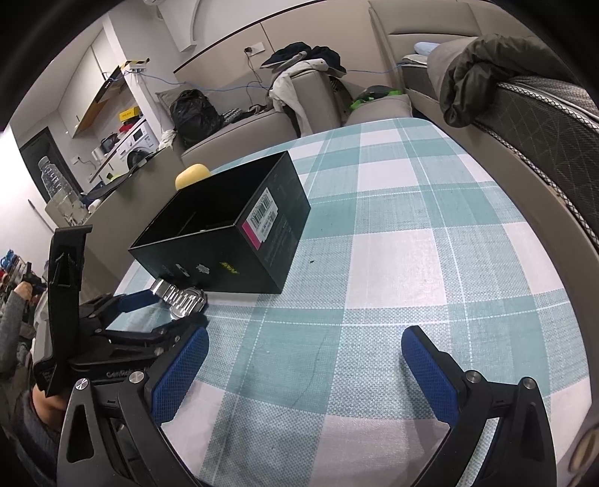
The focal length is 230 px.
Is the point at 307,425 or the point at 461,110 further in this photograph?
the point at 461,110

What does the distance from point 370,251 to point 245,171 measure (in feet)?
0.52

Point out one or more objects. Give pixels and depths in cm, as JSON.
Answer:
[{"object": "table", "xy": [393, 262], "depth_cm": 16.7}, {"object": "box", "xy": [225, 259], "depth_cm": 16.4}]

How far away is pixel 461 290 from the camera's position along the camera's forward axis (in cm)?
13.1

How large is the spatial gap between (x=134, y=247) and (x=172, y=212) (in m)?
0.07

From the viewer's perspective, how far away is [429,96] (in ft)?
2.86

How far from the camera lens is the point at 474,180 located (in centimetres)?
19.8

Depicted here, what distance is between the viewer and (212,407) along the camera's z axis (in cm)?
13.1

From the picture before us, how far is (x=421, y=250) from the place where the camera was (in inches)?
6.53

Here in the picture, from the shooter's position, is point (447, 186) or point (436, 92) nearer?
point (447, 186)

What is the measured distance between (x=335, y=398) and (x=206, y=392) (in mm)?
97

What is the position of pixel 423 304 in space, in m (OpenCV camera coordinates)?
(0.077, 0.029, 0.136)

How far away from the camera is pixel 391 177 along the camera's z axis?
9.75 inches

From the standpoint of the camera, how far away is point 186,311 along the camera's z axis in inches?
7.41

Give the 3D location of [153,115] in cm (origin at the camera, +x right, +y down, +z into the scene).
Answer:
(-130.6, -123.2, 135.2)

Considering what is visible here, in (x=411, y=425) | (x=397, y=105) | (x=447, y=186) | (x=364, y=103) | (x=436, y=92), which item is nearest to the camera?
(x=411, y=425)

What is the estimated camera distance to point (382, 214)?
0.21 meters

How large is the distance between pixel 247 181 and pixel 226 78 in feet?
6.69
